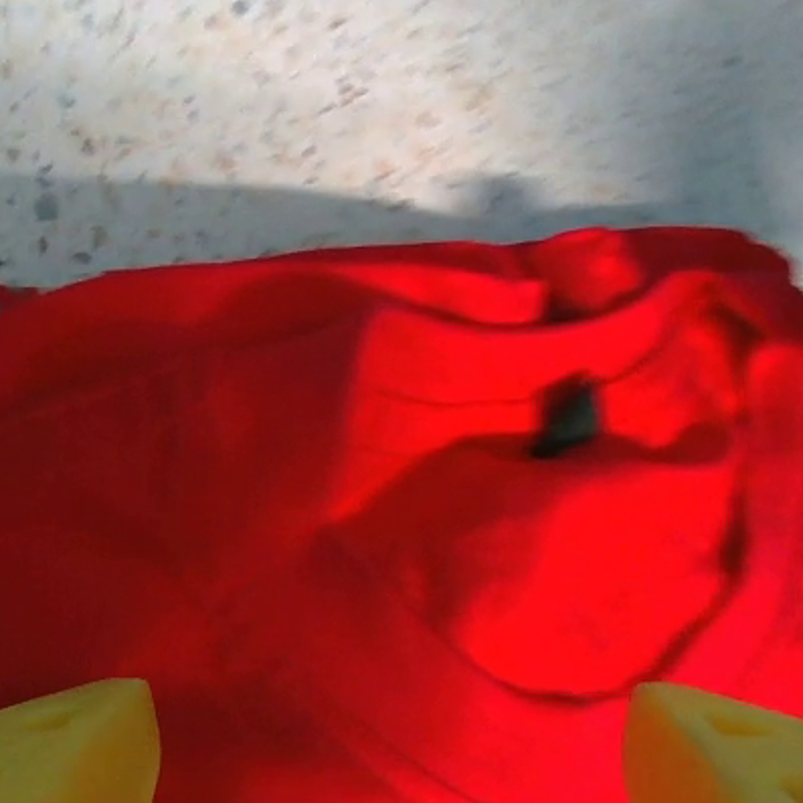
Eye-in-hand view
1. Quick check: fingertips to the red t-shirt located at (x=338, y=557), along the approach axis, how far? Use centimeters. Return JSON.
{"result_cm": 4}
